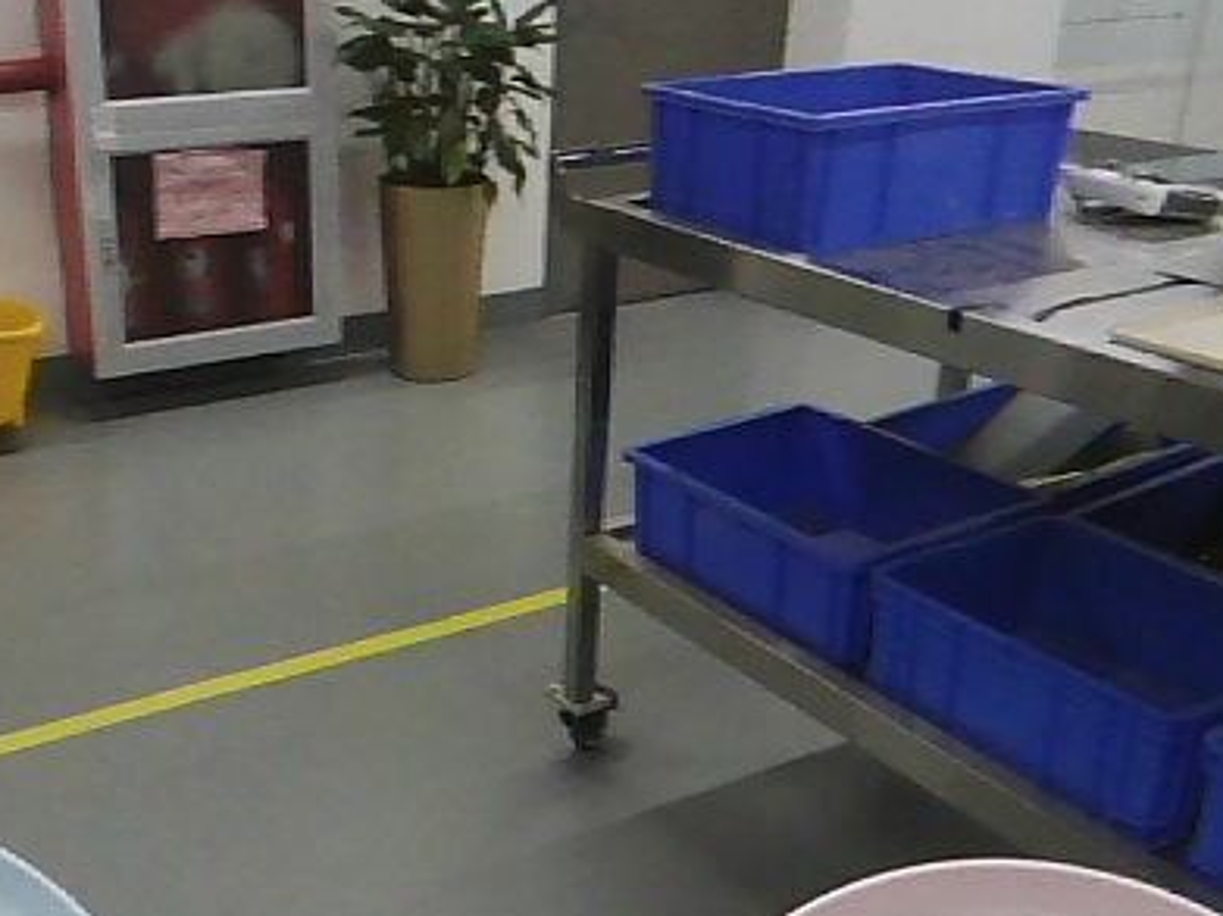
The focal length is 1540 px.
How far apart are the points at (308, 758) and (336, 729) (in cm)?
7.3
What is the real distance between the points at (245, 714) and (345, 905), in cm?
60.2
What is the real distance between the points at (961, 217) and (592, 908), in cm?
103.0
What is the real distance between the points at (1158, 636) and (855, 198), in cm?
65.6
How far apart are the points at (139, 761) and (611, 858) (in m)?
0.775
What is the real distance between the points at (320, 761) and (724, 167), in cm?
111.2
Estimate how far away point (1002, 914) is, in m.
0.367
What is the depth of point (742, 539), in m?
2.019
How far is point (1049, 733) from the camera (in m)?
1.705
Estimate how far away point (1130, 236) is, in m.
2.011
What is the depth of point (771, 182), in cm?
186.1
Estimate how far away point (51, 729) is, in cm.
258.3
